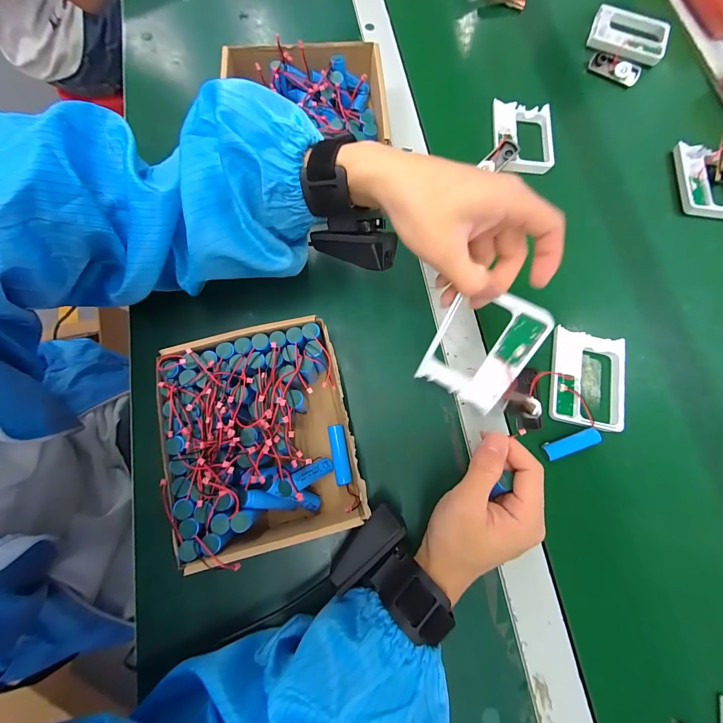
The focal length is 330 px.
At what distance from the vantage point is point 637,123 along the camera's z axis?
41.9 centimetres

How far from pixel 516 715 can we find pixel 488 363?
0.897 ft

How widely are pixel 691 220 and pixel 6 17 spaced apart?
3.715ft

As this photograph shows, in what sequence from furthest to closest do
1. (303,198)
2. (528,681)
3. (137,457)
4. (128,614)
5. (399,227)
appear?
(128,614) > (137,457) > (528,681) > (303,198) > (399,227)

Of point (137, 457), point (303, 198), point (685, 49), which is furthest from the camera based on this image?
point (685, 49)

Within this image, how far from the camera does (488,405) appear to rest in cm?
26.8

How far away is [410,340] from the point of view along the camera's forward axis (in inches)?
12.61

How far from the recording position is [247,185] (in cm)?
22.8

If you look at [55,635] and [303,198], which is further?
[55,635]

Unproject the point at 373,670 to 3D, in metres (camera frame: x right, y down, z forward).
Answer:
(0.007, 0.186, 0.197)

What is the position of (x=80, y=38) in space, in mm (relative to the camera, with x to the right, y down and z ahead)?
(-534, -614, 623)

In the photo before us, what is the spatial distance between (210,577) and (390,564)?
0.168 metres

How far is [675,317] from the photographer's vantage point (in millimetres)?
354

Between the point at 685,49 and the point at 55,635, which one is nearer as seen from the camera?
the point at 55,635

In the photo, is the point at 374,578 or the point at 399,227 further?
the point at 374,578

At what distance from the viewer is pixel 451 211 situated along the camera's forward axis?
0.632 ft

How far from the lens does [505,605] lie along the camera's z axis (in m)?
0.272

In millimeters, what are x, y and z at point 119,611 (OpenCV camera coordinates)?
(-265, 274, 359)

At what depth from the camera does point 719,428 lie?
1.051ft

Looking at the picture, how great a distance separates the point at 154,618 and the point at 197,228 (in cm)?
31.6

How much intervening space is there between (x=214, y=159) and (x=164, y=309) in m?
0.160

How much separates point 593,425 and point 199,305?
0.400 meters

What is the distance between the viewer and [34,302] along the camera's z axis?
25.7 cm
